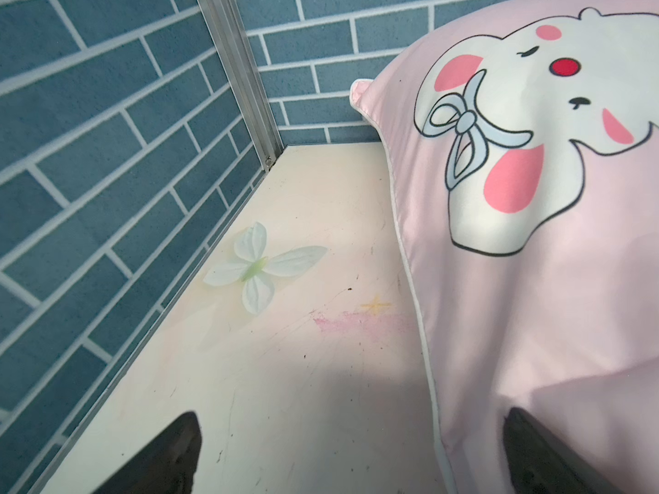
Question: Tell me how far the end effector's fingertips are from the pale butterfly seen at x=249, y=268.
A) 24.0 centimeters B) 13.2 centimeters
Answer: A) 24.0 centimeters

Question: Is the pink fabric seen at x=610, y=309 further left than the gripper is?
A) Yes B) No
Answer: B) No

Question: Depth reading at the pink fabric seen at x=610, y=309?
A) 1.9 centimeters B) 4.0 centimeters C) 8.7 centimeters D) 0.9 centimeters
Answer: C) 8.7 centimeters

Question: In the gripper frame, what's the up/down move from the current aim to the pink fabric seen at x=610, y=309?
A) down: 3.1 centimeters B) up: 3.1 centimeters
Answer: B) up: 3.1 centimeters

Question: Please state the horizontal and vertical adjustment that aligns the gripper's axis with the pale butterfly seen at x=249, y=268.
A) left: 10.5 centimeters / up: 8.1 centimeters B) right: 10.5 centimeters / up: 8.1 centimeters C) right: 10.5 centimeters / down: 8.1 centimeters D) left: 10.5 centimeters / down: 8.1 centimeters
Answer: D) left: 10.5 centimeters / down: 8.1 centimeters

